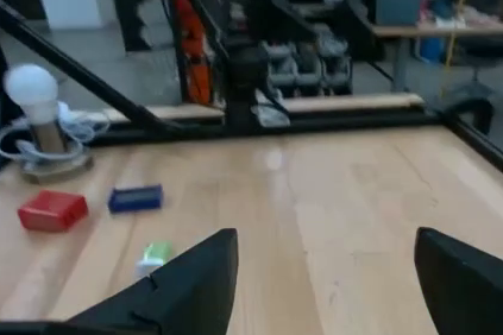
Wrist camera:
Right now, the red block near (x=50, y=213) is 42.0 cm from the gripper tips.
